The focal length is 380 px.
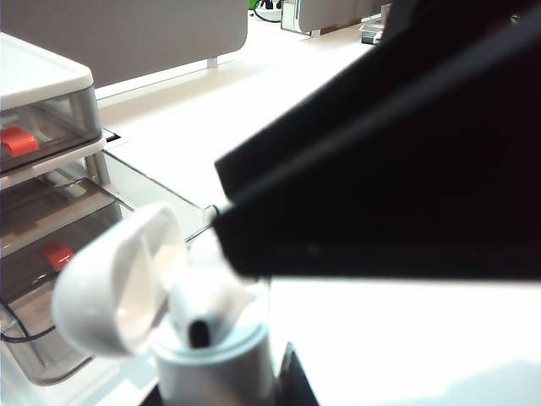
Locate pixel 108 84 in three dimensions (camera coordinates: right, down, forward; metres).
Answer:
(-0.267, -0.189, 0.609)

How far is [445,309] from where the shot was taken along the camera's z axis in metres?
0.314

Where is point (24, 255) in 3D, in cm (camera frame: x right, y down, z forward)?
(-18.5, 3.8, 28.1)

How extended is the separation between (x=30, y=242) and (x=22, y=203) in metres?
0.037

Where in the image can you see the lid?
[117,283]

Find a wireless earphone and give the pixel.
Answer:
(205, 303)

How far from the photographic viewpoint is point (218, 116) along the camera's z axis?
1.961 ft

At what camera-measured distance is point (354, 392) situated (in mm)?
254

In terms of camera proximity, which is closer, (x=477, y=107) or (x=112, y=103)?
(x=477, y=107)

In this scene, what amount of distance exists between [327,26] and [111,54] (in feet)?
2.242

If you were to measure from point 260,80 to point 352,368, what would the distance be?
59.5cm

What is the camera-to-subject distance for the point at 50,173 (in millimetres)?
323

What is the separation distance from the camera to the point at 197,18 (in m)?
0.692

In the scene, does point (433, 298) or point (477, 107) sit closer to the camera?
point (477, 107)

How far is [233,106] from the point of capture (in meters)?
0.632

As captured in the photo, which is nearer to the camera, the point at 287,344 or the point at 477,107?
the point at 477,107

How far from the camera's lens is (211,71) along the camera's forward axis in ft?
2.525

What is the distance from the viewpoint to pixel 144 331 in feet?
0.211

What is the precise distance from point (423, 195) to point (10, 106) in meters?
0.263
